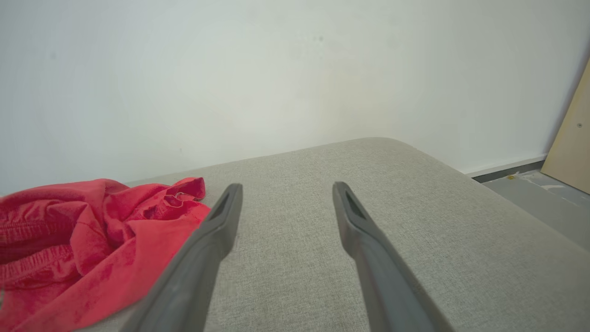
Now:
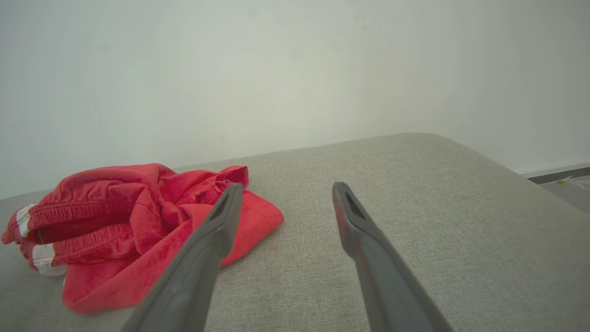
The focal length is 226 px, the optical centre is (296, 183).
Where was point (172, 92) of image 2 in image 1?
[127, 102]
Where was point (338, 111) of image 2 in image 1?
[301, 118]
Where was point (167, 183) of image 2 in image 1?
[115, 199]
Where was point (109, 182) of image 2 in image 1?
[48, 202]
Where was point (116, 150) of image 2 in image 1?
[69, 164]
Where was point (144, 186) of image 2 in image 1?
[86, 204]
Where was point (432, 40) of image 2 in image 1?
[385, 50]
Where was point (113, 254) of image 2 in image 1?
[54, 277]
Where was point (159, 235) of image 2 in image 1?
[103, 254]
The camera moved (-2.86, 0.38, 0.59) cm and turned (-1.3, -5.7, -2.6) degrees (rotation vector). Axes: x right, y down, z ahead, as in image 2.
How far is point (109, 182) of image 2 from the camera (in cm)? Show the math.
Same point in image 1: (48, 202)
Lens distortion: too large to triangulate
Depth by eye ≈ 21.6 cm
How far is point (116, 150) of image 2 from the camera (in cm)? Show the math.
Same point in image 1: (69, 164)
Lens distortion: too large to triangulate
Depth by eye ≈ 57.2 cm
